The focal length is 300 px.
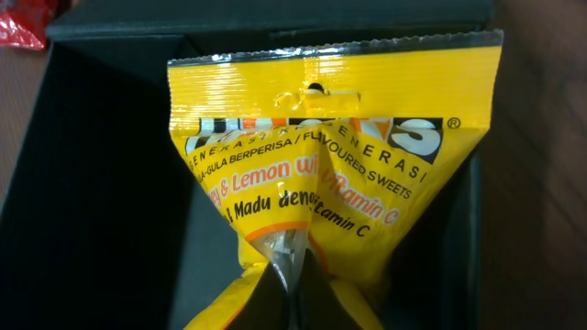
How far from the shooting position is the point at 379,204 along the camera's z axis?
9.2 cm

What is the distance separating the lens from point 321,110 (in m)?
0.097

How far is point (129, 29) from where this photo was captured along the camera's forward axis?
13.3cm

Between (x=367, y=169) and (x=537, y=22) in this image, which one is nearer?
(x=367, y=169)

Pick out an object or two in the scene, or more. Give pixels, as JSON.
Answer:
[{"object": "packet", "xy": [331, 137]}]

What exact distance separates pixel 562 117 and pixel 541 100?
13 millimetres

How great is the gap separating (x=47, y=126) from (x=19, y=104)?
17.5cm

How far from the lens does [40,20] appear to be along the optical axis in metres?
0.252

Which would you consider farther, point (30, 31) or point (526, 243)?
point (30, 31)

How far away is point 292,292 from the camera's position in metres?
0.072

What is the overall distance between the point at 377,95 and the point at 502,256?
0.124 meters

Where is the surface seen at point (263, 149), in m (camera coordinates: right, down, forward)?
(-0.008, -0.004, 0.093)

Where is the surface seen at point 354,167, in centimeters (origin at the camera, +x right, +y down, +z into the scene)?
(1.9, 0.1, 9.1)

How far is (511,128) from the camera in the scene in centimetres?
16.3

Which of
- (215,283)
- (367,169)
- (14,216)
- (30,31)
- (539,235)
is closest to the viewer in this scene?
(367,169)

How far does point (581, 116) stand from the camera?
0.511 ft

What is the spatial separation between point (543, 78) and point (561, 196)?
66mm

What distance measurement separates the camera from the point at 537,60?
0.546 ft
